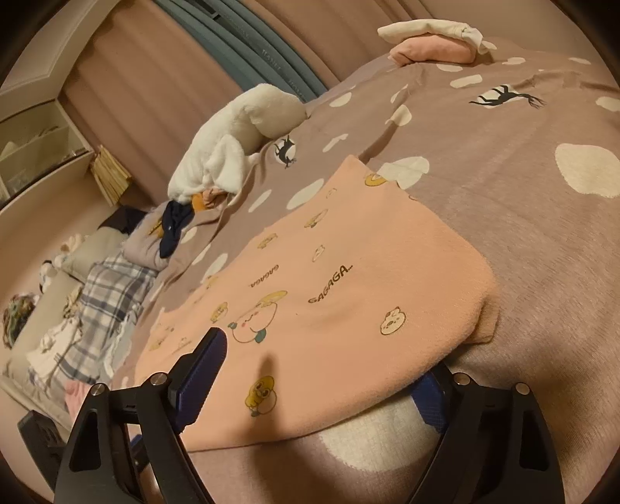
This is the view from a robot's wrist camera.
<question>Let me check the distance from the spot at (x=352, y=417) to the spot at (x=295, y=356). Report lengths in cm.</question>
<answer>4.1cm</answer>
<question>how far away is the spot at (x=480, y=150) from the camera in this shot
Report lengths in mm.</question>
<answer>135mm</answer>
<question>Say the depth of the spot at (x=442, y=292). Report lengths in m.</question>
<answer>0.075m</answer>
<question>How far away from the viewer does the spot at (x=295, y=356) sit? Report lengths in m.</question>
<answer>0.109m</answer>
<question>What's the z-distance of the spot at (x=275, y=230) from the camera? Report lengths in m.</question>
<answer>0.236m</answer>
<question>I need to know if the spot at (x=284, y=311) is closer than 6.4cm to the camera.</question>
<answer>Nope</answer>
